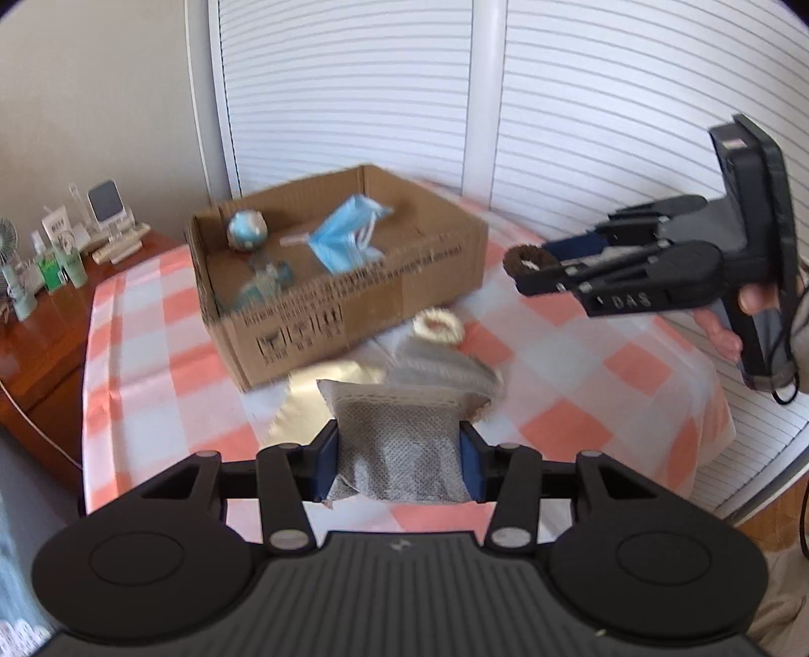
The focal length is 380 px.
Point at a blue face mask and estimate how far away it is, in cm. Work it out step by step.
Position in the image: (341, 240)
Opposite edges: (324, 264), (387, 207)
Size in the image = √((387 − 324)² + (264 − 207)²) = 85 px
Physical size ≈ 8.3 cm
Distance from the camera = focal length × physical size ÷ size in the image = 380 × 8.3 ÷ 85 = 37.1 cm
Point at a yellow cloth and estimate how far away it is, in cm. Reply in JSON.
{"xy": [299, 420], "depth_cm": 26.6}
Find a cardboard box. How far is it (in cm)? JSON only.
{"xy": [431, 242], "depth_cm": 29.6}
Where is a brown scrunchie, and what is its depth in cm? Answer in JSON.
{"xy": [515, 268], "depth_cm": 25.5}
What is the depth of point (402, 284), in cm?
30.5
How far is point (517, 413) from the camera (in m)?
0.269
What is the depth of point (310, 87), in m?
0.637
